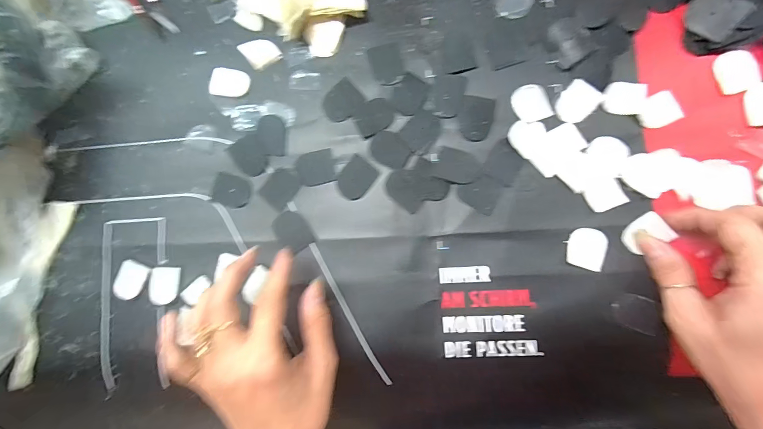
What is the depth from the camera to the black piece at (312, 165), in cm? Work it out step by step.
Opposite edges: (296, 171), (334, 161)
True span across the line of sight ≈ 3.3 cm
Span in pixels = √((334 − 296)² + (171 − 161)²) = 39 px
Focal length ≈ 340 px
Depth = focal length × true span ÷ span in pixels = 340 × 3.3 ÷ 39 = 28.8 cm
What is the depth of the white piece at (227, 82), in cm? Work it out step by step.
Opposite edges: (209, 82), (251, 82)
True span across the line of sight ≈ 3.7 cm
Span in pixels = 251 − 209 = 42 px
Depth = focal length × true span ÷ span in pixels = 340 × 3.7 ÷ 42 = 30.0 cm
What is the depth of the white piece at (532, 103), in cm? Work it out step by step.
Opposite edges: (524, 85), (536, 121)
True span across the line of sight ≈ 3.0 cm
Span in pixels = √((536 − 524)² + (121 − 85)²) = 38 px
Depth = focal length × true span ÷ span in pixels = 340 × 3.0 ÷ 38 = 26.8 cm
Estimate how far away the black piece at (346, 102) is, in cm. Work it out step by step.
Opposite edges: (326, 116), (356, 88)
True span across the line of sight ≈ 3.4 cm
Span in pixels = √((356 − 326)² + (116 − 88)²) = 41 px
Depth = focal length × true span ÷ span in pixels = 340 × 3.4 ÷ 41 = 28.2 cm
